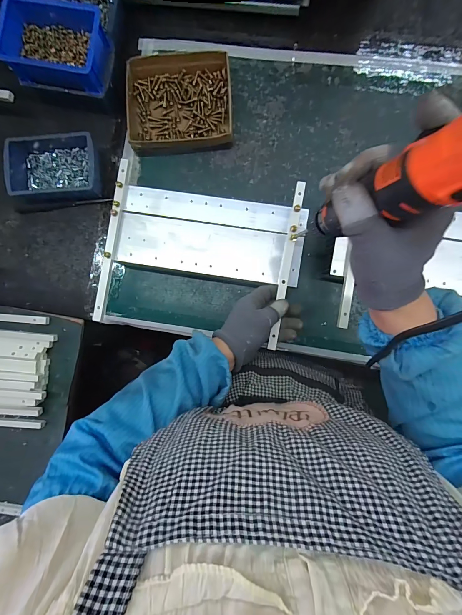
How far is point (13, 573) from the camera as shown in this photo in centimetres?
17.6

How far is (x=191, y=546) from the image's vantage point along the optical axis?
0.168 metres

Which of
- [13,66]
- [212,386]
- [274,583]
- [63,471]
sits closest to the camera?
[274,583]

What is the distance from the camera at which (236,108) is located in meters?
0.504

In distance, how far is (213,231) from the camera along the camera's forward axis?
1.490 feet

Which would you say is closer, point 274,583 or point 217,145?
point 274,583

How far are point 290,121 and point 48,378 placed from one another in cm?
61.1

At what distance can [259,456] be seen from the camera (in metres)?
0.214

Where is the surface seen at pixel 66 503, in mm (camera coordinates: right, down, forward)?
(-124, 146, 222)

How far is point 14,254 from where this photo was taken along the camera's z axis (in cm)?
52.0

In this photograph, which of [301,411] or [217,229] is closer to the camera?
[301,411]

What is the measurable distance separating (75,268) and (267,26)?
1.756 ft

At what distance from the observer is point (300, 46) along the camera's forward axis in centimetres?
49.8

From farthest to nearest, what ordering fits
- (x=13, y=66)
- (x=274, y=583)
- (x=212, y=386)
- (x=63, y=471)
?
(x=13, y=66)
(x=212, y=386)
(x=63, y=471)
(x=274, y=583)

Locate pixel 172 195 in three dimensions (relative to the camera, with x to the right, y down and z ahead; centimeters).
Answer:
(-9.2, -17.5, 45.4)

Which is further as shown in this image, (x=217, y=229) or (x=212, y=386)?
(x=217, y=229)

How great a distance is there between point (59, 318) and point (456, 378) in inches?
21.88

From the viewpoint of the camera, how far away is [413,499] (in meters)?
0.199

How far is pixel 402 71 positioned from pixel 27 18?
0.609 m

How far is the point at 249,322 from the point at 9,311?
17.11 inches

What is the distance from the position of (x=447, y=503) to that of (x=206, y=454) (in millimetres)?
158

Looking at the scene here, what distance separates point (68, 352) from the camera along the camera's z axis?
1.704 feet

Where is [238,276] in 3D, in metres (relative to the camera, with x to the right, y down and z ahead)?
(0.011, -0.049, 0.451)
